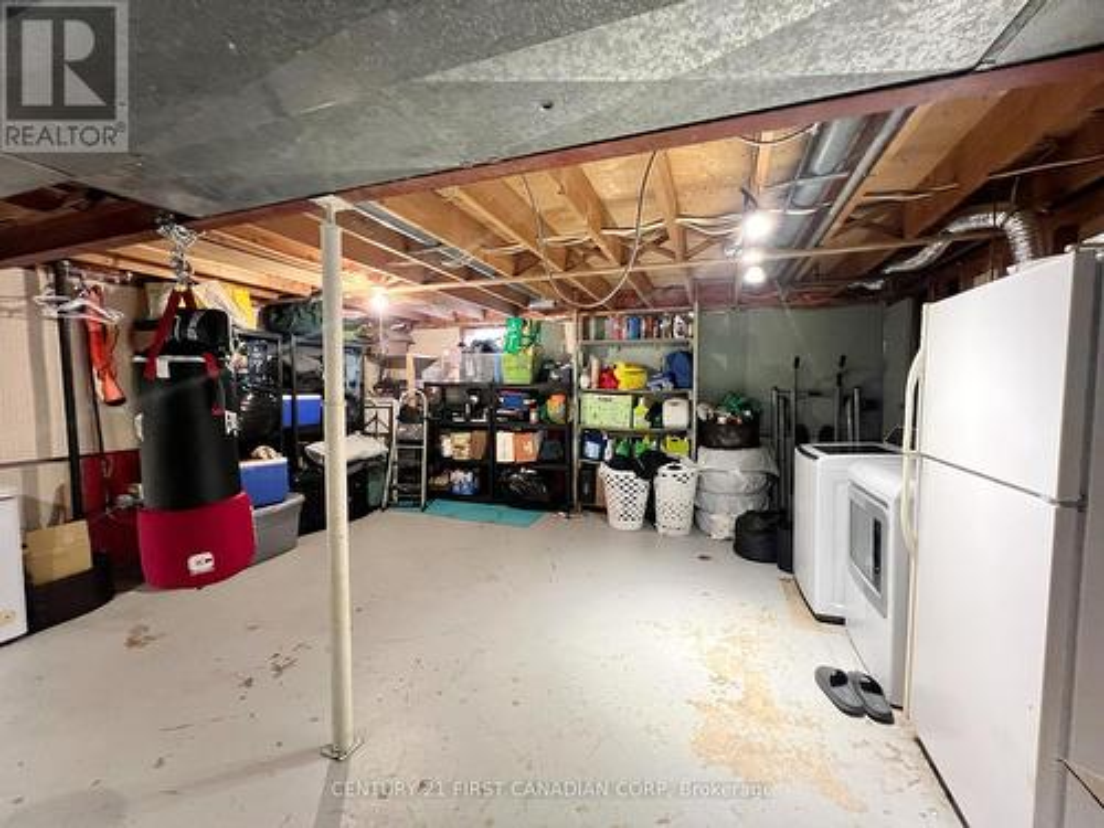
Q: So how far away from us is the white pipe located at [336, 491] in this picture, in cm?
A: 189 cm.
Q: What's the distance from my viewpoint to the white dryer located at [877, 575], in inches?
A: 90 in.
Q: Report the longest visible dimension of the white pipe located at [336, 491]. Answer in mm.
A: 2009 mm.
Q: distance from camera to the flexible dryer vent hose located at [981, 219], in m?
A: 2.39 m.
